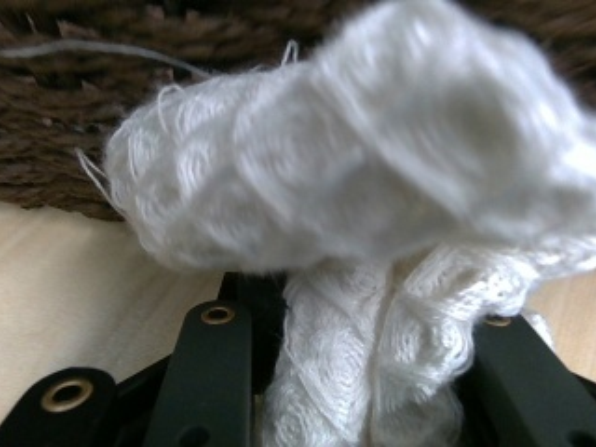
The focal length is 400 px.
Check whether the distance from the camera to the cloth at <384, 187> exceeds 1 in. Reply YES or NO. YES
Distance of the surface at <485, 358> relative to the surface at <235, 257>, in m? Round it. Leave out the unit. 0.04
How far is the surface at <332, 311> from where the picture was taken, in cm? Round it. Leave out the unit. 7
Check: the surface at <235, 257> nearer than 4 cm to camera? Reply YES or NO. NO
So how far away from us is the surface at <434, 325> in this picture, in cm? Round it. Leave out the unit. 7
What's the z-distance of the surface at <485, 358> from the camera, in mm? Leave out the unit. 64
